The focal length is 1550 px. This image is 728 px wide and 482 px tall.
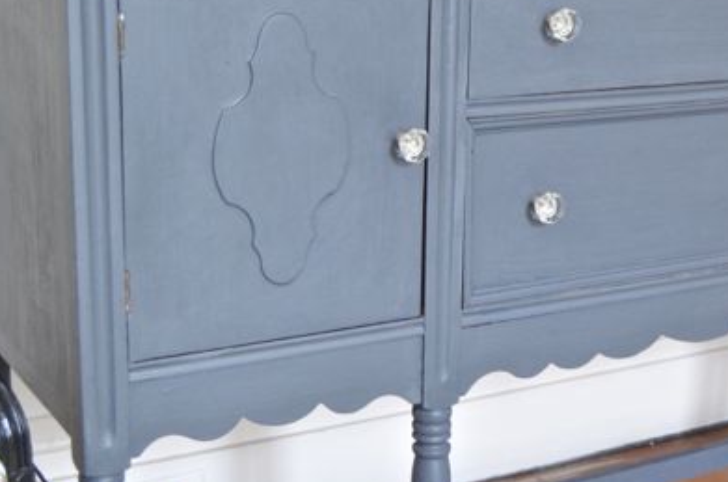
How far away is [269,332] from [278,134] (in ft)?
0.70

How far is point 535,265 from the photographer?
1.82m

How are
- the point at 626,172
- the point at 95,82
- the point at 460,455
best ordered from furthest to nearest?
the point at 460,455 → the point at 626,172 → the point at 95,82

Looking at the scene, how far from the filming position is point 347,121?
1.65m

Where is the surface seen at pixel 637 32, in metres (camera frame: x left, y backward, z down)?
(-0.32, -1.80, -0.25)

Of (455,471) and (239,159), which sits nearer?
(239,159)

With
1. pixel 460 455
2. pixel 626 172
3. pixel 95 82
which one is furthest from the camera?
pixel 460 455

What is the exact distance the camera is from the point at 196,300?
1.62 metres

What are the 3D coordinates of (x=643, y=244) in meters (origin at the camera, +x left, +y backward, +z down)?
(-0.34, -1.89, 0.00)

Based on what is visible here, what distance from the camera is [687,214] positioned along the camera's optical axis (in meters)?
1.91

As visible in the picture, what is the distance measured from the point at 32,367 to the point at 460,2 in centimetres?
63

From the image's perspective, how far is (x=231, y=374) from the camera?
1672 millimetres

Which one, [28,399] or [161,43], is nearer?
[161,43]

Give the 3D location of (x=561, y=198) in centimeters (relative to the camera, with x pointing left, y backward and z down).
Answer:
(-23, -180, -5)

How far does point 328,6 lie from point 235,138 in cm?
17

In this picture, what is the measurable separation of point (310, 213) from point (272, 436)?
2.40 ft

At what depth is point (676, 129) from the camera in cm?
187

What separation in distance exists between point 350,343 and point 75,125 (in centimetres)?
40

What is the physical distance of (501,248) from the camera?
70.4 inches

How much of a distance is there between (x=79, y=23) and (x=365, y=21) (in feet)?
0.99

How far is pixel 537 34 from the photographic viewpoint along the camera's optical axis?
1.73 metres

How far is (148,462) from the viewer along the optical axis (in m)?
2.21

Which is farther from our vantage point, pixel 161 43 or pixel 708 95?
pixel 708 95
